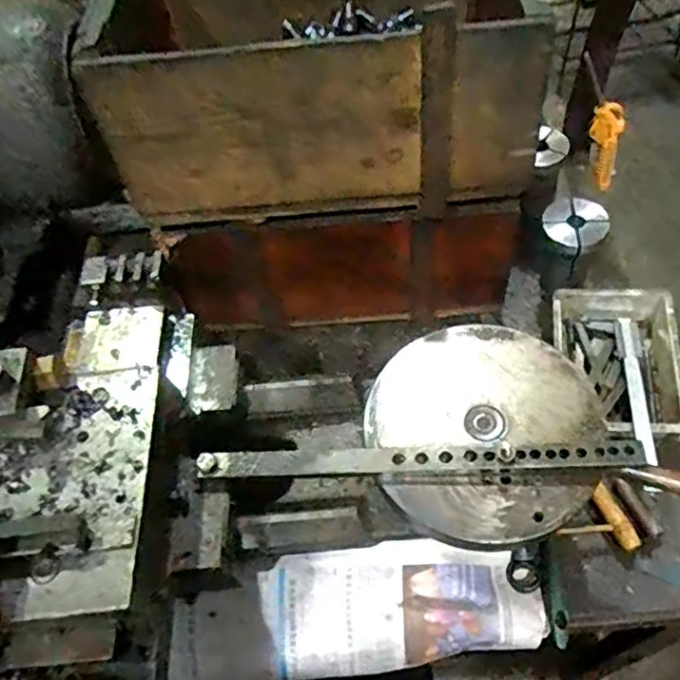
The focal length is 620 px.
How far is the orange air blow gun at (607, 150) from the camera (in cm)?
83.0
